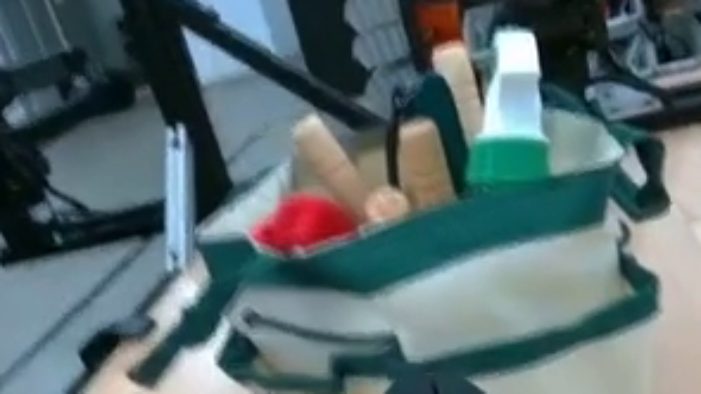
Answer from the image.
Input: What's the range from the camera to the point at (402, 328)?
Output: ~9.6 in
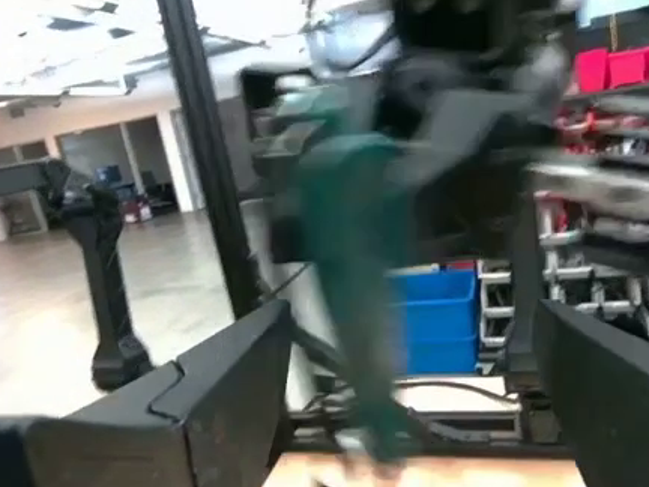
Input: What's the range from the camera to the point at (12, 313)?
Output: ~191.6 in
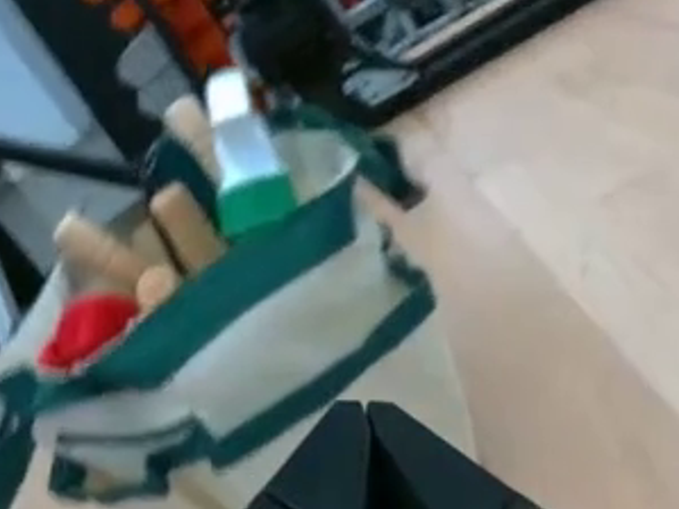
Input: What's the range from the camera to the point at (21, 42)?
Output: ~201.1 in
